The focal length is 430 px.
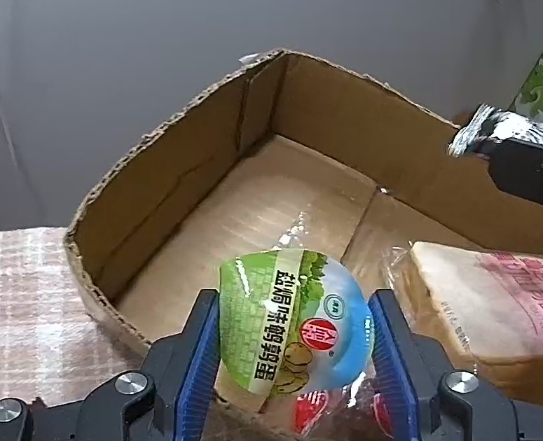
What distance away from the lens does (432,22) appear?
1.920ft

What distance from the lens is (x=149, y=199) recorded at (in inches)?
6.89

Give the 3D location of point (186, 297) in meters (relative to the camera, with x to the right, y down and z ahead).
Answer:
(-0.037, 0.034, 0.184)

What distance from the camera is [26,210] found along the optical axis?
2.310 feet

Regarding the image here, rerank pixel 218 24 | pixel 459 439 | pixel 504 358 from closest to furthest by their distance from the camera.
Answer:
1. pixel 459 439
2. pixel 504 358
3. pixel 218 24

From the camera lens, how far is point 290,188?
9.18 inches

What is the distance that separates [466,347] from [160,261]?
0.134m

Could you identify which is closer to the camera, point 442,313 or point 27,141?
point 442,313

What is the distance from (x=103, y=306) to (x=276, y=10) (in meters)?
0.508

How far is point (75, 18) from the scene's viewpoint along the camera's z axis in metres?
0.460

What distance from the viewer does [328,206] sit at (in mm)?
230

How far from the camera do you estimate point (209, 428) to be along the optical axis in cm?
15.8

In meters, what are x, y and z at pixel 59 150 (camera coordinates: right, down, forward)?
(-0.338, -0.105, 0.619)

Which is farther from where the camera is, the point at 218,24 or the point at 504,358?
the point at 218,24

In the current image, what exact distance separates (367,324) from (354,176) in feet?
0.485

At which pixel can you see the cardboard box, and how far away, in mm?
(179, 173), 190 mm

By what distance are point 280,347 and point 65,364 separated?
109 millimetres

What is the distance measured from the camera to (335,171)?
24.7 centimetres
